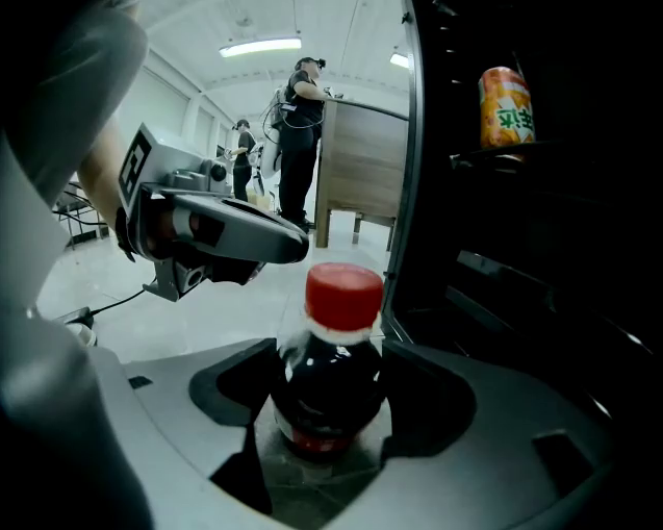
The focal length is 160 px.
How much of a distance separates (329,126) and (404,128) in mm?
398

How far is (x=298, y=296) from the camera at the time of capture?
1.203 ft

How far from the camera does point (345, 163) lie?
2.217 feet

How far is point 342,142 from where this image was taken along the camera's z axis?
0.635 meters

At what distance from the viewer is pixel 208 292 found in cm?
33.4

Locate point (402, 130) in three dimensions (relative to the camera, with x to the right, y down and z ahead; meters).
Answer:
(0.371, -0.702, 0.624)

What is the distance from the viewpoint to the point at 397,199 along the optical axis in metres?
0.762

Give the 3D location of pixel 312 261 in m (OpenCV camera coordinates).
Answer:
(-0.070, -0.012, 0.584)

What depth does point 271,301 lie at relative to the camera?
0.337 meters

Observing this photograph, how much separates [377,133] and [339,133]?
0.628ft

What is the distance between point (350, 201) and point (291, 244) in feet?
2.301

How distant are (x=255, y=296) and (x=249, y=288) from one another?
0.129ft

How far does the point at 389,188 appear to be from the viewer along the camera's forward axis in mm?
739

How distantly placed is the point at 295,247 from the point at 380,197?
764 millimetres

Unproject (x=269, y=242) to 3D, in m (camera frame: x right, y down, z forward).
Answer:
(-0.050, -0.018, 0.119)

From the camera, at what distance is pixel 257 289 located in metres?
0.372

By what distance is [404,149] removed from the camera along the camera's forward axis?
66.2 centimetres
